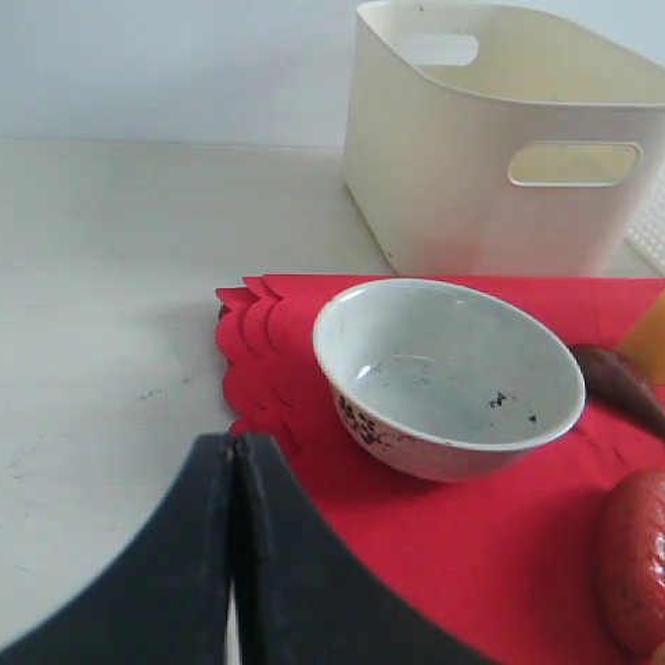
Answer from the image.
tool tip to the bowl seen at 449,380	10.9 inches.
lateral and vertical TCP move to the red sausage seen at 637,541	Right 6.3 inches and down 4.5 inches.
the red sausage seen at 637,541 offset from the gripper tips along pointing direction	4.8 inches.
